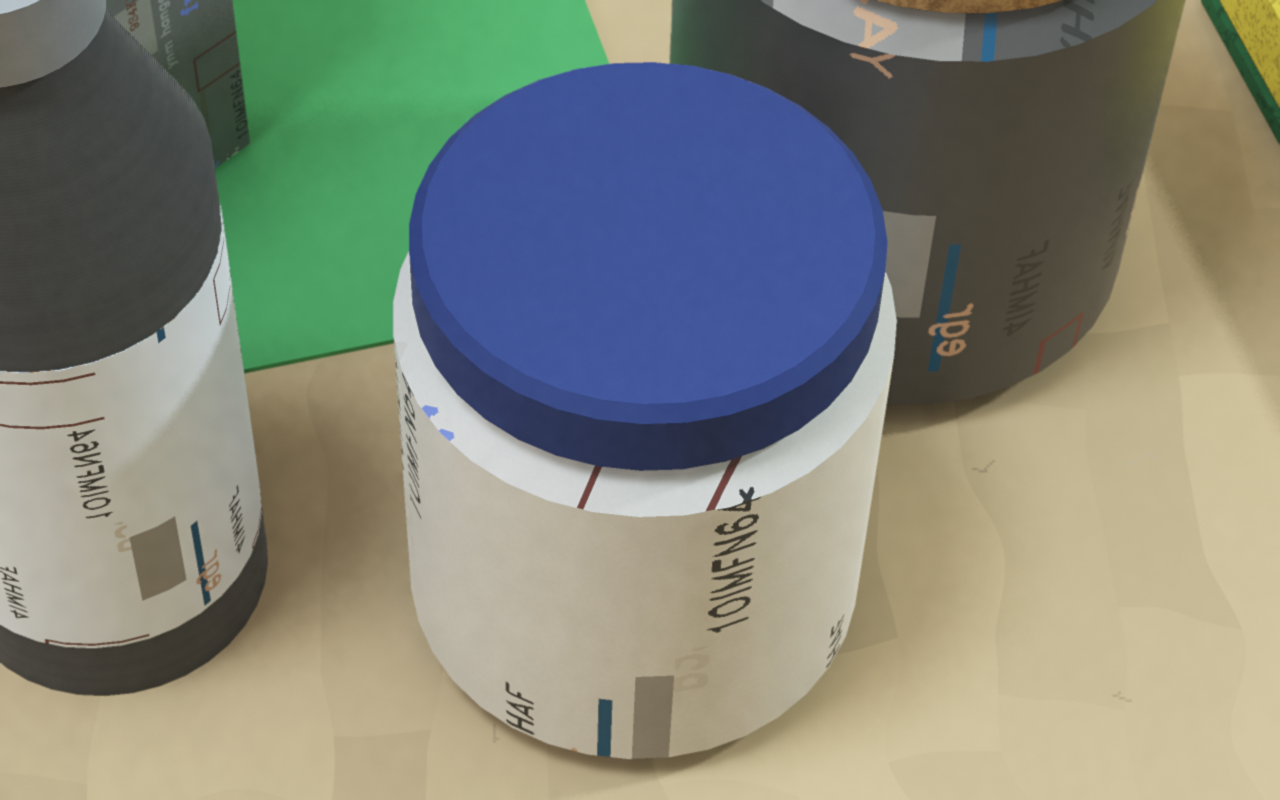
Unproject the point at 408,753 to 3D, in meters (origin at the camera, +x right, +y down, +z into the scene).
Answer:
(-0.038, 0.058, 0.463)

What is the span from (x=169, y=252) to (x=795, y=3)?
0.108m

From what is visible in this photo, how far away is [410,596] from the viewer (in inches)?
18.97

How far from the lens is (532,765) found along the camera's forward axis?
1.516 feet

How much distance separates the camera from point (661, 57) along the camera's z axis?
22.15 inches

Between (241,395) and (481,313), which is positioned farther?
(241,395)

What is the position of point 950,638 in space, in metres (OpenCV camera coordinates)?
(0.053, 0.041, 0.479)

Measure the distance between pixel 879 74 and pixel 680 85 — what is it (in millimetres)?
33

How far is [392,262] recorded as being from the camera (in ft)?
1.726

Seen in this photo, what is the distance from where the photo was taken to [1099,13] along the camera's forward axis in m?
0.436

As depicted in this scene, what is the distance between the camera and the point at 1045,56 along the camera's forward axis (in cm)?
43.5

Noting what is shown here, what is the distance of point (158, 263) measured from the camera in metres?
0.395

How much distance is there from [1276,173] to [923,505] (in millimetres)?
110

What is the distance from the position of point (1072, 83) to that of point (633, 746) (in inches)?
5.01

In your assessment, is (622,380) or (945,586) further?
(945,586)

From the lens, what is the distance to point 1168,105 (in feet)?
1.831

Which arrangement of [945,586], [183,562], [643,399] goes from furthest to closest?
[945,586] → [183,562] → [643,399]
